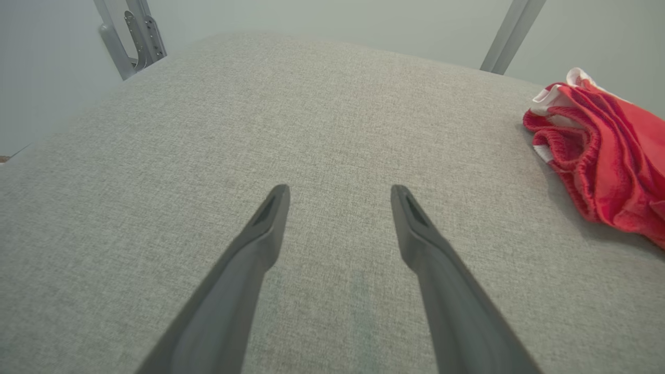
distance camera to the garment at (x=608, y=150) (centimetres) = 16
distance camera to point (x=394, y=89) (centimetres) = 27
distance camera to point (x=393, y=39) (centimetres) = 62
distance camera to point (x=344, y=278) (centimetres) = 14
